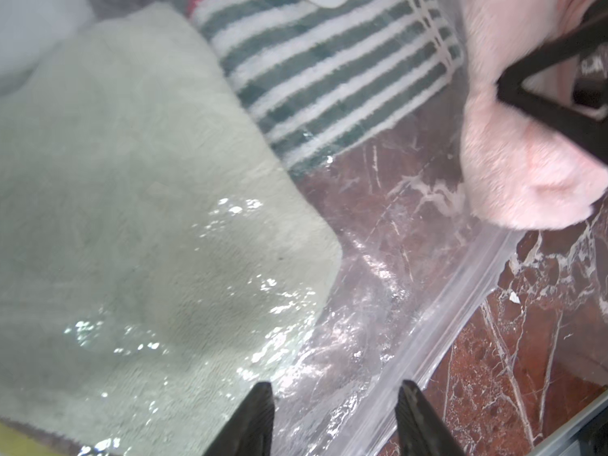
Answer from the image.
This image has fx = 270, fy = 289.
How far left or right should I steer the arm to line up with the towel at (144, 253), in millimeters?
Left 85 millimeters
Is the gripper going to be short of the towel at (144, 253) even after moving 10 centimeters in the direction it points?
No
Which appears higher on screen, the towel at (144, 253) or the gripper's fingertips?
The towel at (144, 253)
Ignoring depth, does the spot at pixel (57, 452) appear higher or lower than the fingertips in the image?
Lower
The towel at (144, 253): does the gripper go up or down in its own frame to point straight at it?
Up
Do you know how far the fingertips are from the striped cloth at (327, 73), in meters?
~0.153 meters
